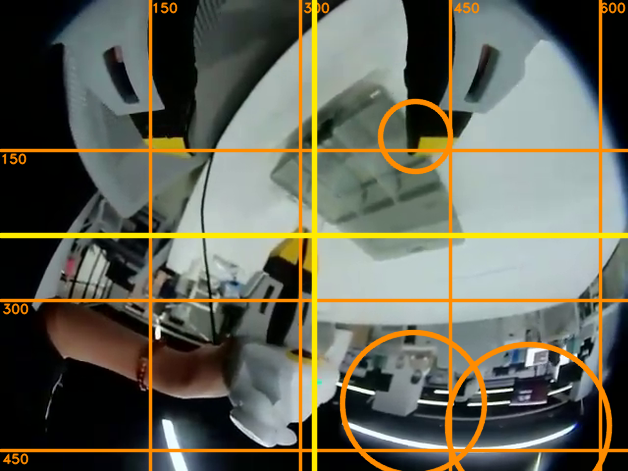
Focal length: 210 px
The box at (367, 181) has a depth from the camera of 212 mm.
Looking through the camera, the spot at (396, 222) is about 261 mm away.
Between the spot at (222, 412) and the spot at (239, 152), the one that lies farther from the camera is the spot at (222, 412).
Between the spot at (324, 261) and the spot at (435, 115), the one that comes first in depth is the spot at (435, 115).
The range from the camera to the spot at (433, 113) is 62 mm.
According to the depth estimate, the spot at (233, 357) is 146 mm from the camera.
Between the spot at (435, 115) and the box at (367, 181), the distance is 150 mm.
